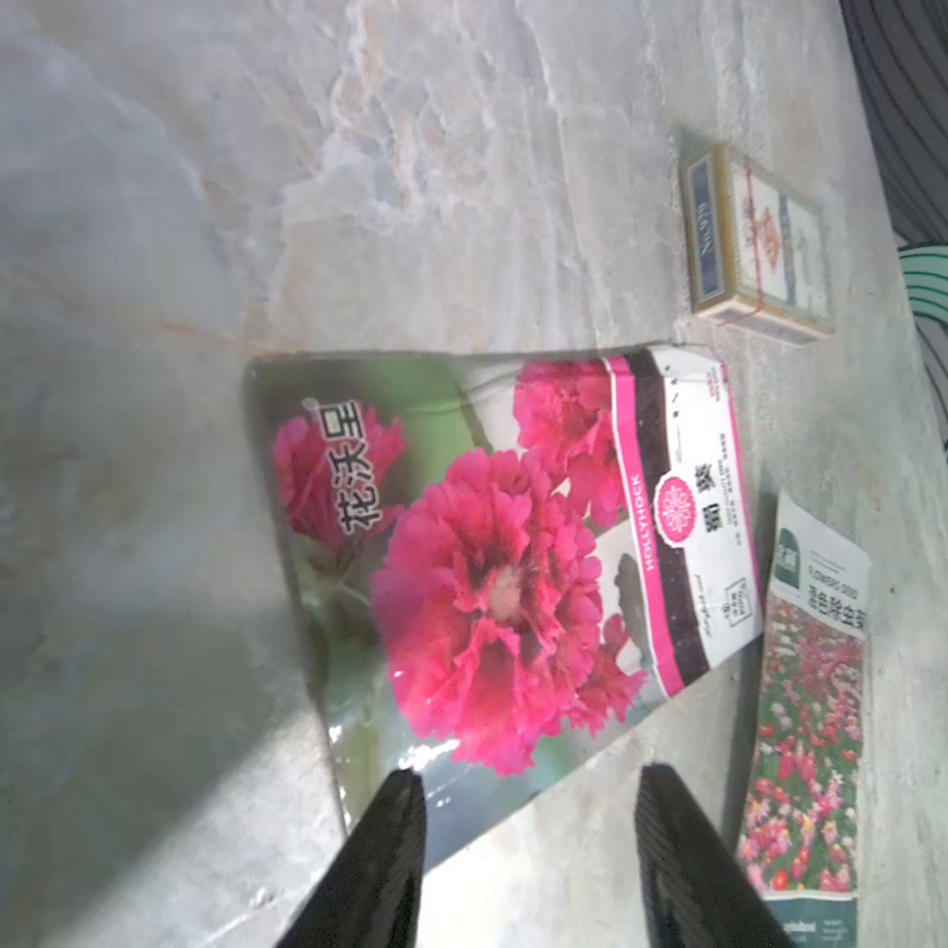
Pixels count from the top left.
- How far ahead along the tool axis is the red-and-white card box located at column 755, row 238 from the TCP in centimeters? Leave out the unit.
= 16.9
- What is the two-direction offset between the gripper axis and the red-and-white card box located at column 755, row 238 in centimeters? Leave out the unit. Positive means right and up.
= 9.1, 7.3
